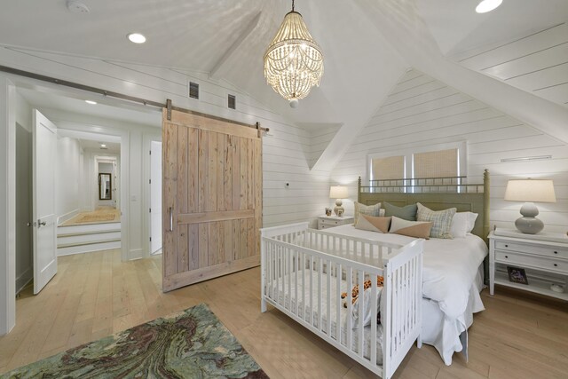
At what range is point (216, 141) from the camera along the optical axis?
3104mm

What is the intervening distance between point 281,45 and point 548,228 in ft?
11.5

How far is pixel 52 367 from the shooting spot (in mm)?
1548

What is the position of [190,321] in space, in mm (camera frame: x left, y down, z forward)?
(895, 1264, 2100)

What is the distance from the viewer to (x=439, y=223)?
2.73 meters

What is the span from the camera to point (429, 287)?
1.67m

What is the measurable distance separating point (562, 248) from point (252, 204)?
137 inches

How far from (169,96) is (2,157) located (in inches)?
62.6

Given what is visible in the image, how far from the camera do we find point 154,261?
3807 mm

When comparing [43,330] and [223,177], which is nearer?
[43,330]

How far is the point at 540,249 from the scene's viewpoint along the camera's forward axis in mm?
2225

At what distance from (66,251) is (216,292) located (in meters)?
3.41

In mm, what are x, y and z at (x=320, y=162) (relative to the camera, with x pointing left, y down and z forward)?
(-740, -535, 4414)

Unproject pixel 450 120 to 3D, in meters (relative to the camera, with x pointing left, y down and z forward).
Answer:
(-2.36, -0.98, 3.12)

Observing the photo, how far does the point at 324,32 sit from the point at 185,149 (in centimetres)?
213

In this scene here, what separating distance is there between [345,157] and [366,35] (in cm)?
225

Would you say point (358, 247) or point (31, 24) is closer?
point (31, 24)

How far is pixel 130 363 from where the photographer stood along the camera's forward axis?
1598 mm

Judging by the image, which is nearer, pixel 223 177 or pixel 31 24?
pixel 31 24

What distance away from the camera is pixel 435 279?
1.67 metres

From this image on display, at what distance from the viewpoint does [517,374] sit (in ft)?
4.85
